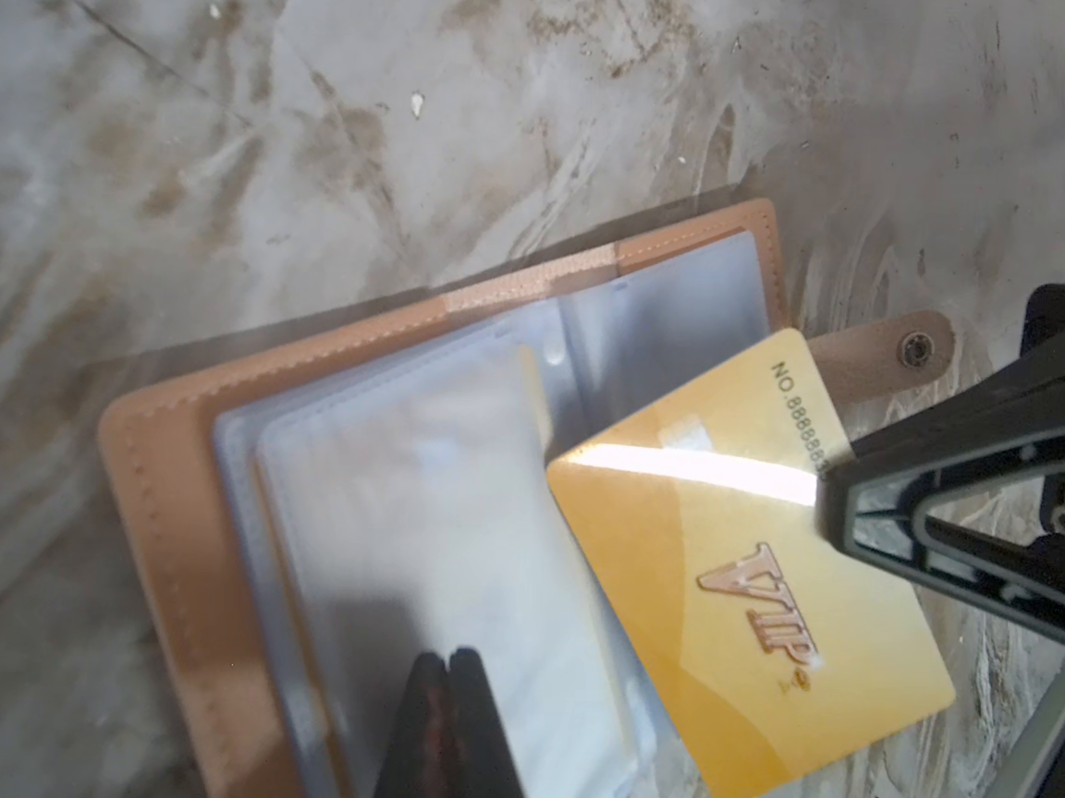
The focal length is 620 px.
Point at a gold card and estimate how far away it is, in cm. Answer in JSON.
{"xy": [786, 649], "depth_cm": 12.2}
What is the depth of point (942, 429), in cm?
11.7
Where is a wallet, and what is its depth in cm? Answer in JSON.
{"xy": [157, 427], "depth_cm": 8.7}
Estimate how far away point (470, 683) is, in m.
0.09
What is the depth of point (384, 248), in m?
0.11
